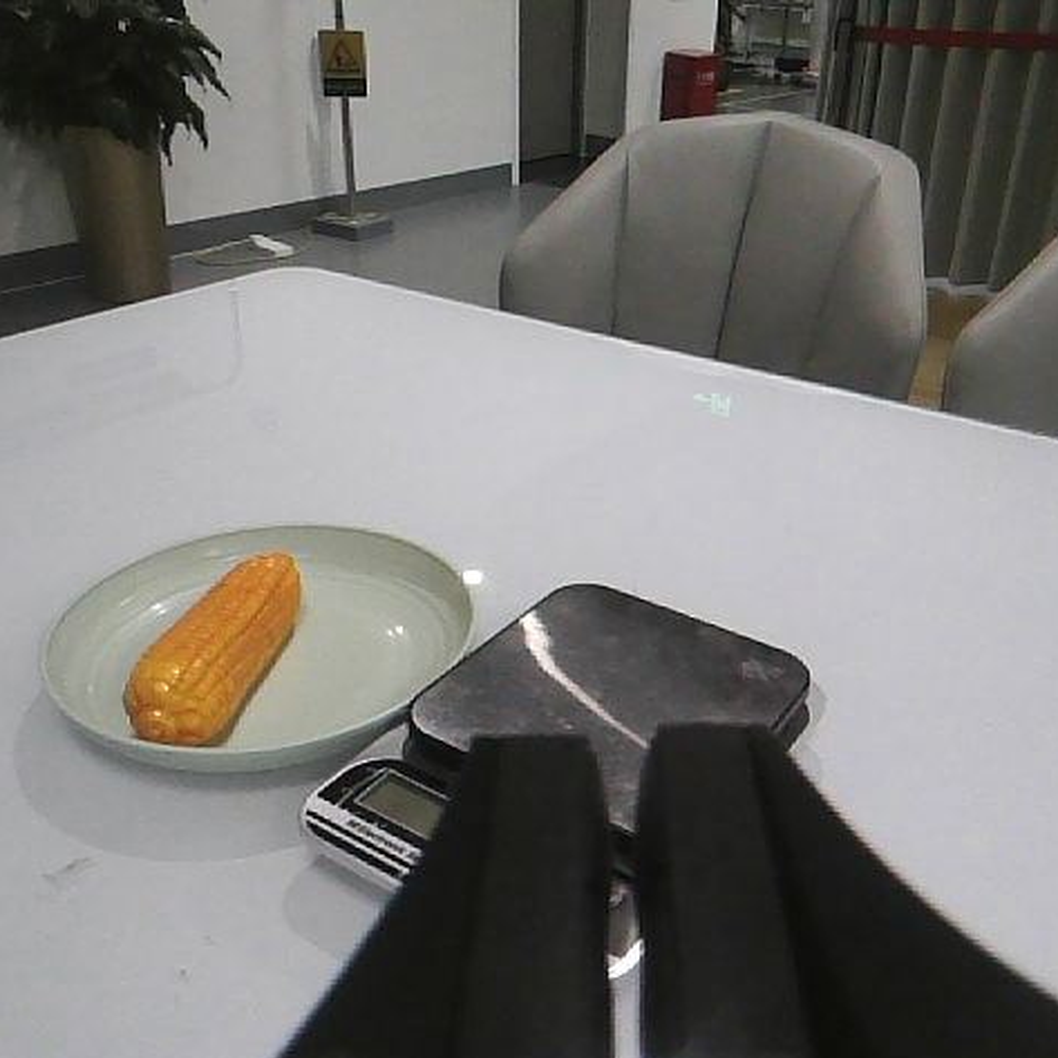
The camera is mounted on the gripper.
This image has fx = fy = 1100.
The corn less wide than 2.2 centimetres? Answer: Nope.
